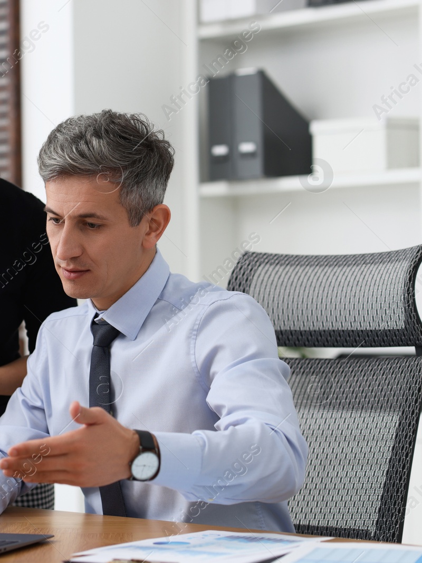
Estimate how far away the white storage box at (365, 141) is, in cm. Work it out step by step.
Endpoints: (313, 147), (419, 140)
Actual span: about 22.7 cm
Span in the image = sqrt((419 - 313)^2 + (147 - 140)^2) = 106 px
Focal length: about 2140 px
Distance = focal length * actual span / span in the image = 2140 * 22.7 / 106 = 458.3 cm
